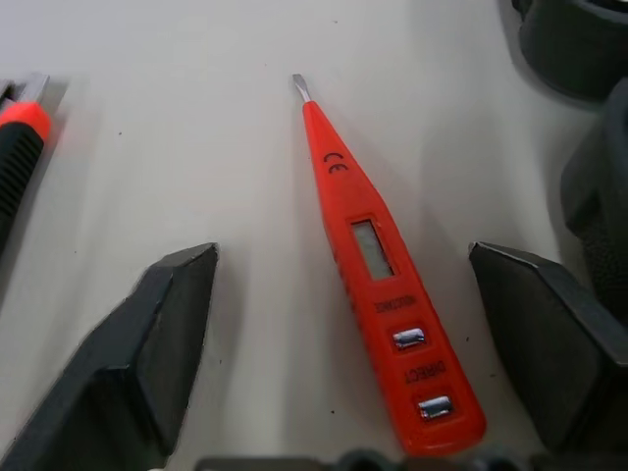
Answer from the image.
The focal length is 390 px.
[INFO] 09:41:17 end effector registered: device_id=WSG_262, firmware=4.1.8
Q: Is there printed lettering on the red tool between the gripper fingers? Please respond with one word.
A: Yes
Q: How far does the point at 214,246 lie from the point of view of this shot, in cm?
A: 10.0 cm
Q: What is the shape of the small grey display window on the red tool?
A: Rectangular
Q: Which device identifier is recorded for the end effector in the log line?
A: The recorded device identifier is WSG_262.
Q: How far back from the lens is the orange tester screwdriver at 378,285, in cm?
A: 8.7 cm
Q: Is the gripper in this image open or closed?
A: The gripper is open.
Q: Looking at this photo, what's the depth of the point at 189,196, in cm?
A: 11.5 cm
